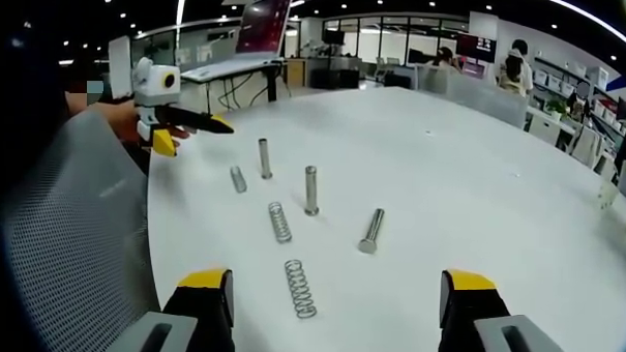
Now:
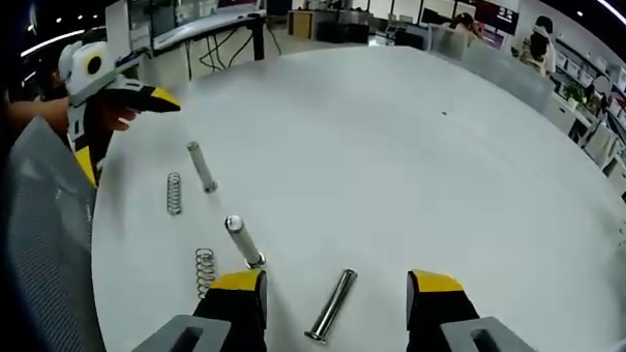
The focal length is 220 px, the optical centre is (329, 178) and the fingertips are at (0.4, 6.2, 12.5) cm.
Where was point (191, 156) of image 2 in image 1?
[259, 149]
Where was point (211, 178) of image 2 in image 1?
[269, 170]
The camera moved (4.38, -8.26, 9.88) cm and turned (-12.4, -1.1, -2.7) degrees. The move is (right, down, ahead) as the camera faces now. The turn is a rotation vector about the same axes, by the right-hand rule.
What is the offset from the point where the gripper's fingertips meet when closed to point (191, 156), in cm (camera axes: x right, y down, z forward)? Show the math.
Match in image 1: (259, 149)
Lens distortion: too large to triangulate
Depth ≈ 17.4 cm
Right of the camera ≈ -12.7 cm
Down from the camera ≈ -2.0 cm
From the fingertips = (right, down, depth) - fingertips = (-12.7, -2.0, 17.4) - (0.4, 6.2, 12.5) = (-13.1, -8.2, 4.9) cm
Between the fingers? no
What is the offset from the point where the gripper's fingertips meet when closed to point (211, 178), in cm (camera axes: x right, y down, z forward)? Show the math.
Match in image 1: (269, 170)
Lens distortion: too large to triangulate
Depth ≈ 20.6 cm
Right of the camera ≈ -12.3 cm
Down from the camera ≈ 0.0 cm
From the fingertips = (right, down, depth) - fingertips = (-12.3, 0.0, 20.6) - (0.4, 6.2, 12.5) = (-12.7, -6.2, 8.1) cm
Between the fingers? no
